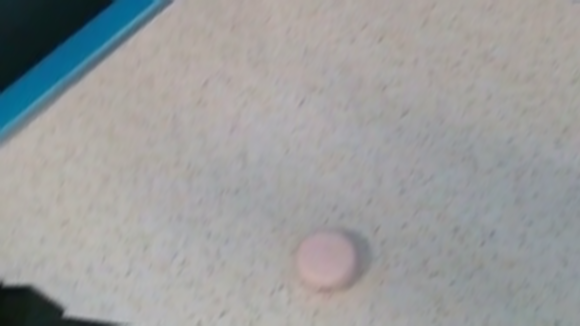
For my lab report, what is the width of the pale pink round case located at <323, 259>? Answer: 4.7 centimetres
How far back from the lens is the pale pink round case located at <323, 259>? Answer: 51.5 centimetres
